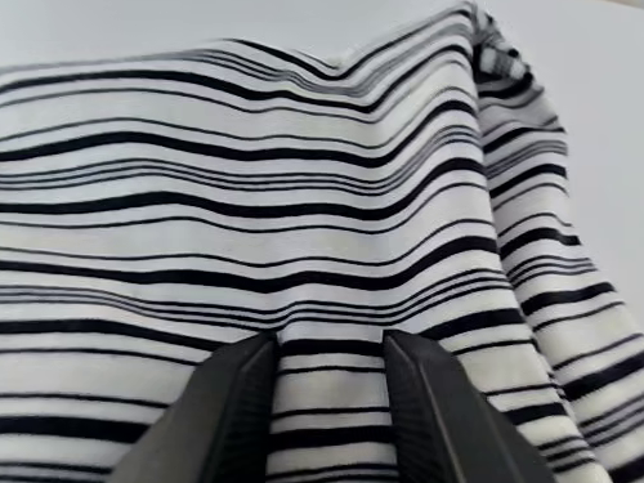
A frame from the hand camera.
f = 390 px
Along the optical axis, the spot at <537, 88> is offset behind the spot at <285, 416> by 5.8 cm.
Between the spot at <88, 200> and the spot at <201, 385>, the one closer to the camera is the spot at <201, 385>.
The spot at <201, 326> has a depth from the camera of 9.7 cm.
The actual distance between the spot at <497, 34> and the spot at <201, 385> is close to 15.1 cm.
